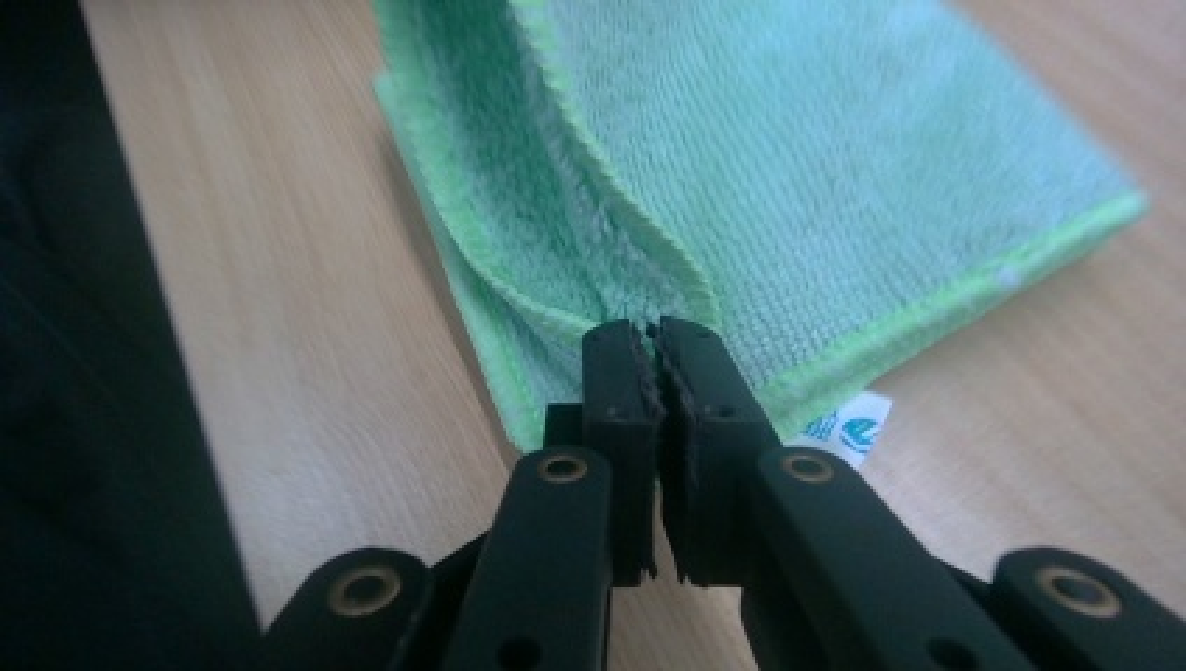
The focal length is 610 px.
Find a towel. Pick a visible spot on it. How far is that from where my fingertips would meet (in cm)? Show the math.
Where the fingertips would meet: at (640, 370), depth ≈ 11.2 cm
Towel: at (787, 171), depth ≈ 12.2 cm
Forward = object depth − fingertip depth = 12.2 − 11.2 = 1.0 cm
Right of the fingertips ≈ 3.1 cm
Down from the fingertips ≈ -3.9 cm
Total distance = √(forward² + right² + down²) = √(1.0² + 3.1² + (-3.9)²) = 5.1 cm
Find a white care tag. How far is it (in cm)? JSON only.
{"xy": [846, 431], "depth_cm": 10.1}
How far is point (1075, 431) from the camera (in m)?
0.115
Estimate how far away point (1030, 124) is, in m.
0.119
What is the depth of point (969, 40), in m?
0.131
